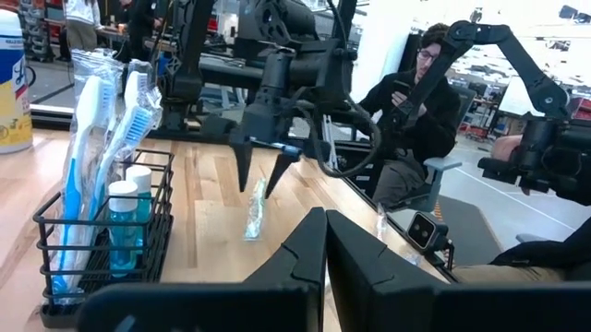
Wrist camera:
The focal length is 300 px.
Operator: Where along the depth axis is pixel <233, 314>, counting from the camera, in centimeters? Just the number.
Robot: 3.6
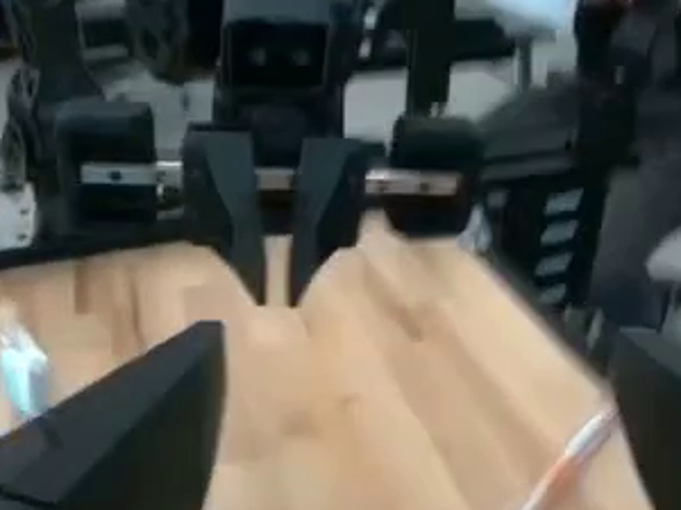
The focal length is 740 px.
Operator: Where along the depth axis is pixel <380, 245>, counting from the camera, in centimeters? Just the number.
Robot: 69.7
